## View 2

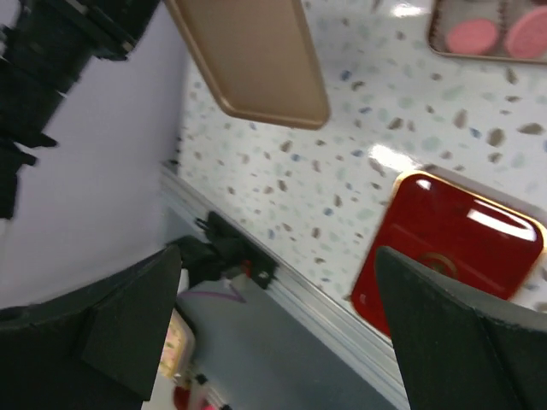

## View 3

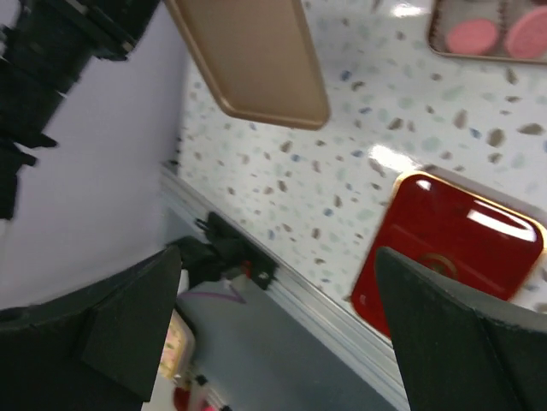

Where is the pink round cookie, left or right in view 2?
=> Right
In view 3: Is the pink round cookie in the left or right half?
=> Right
